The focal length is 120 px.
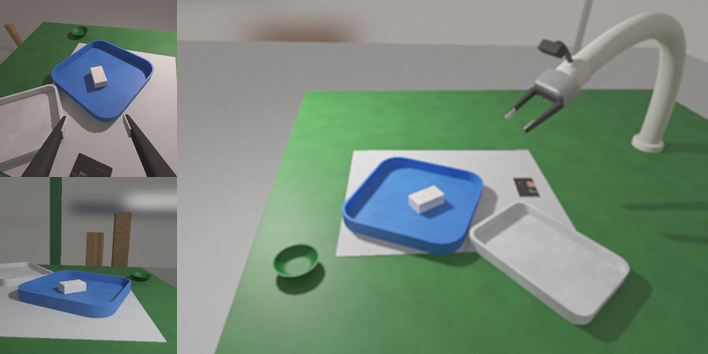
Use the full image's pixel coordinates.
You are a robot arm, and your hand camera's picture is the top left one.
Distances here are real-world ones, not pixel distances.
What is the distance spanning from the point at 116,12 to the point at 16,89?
2.65 m

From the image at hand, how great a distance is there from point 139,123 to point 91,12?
2754 mm

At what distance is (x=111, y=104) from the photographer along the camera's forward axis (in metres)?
0.36

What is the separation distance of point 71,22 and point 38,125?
95.00 inches

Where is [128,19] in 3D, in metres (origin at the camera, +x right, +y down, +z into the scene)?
(0.756, -1.296, 2.221)

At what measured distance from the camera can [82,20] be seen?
2357 mm

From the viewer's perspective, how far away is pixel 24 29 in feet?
7.63

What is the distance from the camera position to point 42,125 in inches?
13.75

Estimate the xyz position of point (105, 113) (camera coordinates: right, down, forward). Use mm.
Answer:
(51, 72, 350)

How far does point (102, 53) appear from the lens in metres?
0.51

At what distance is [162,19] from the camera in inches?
83.00

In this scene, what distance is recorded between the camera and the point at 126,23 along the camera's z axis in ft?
7.02

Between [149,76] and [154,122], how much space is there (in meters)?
0.14

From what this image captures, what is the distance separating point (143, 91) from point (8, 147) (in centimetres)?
41.6

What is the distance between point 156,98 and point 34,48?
22.03 inches

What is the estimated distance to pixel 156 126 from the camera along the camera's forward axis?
0.32m

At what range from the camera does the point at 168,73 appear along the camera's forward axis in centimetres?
41.5

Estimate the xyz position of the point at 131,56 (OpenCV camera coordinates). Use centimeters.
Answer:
(16.5, -12.2, 45.6)
